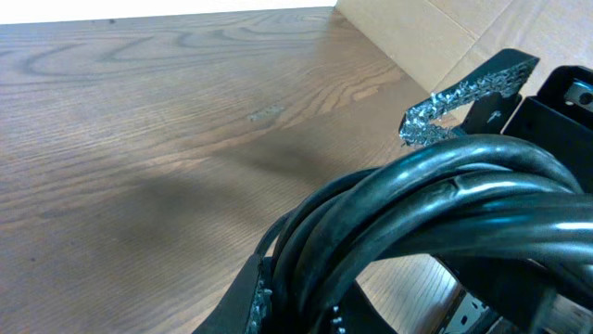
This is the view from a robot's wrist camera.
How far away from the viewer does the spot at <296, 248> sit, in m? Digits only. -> 0.080
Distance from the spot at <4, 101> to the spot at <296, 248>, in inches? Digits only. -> 20.0
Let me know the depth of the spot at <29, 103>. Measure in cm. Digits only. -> 40.2
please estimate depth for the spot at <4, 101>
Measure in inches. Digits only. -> 15.4
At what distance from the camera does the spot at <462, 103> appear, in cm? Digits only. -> 15.0
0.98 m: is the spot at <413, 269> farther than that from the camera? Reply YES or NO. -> NO.
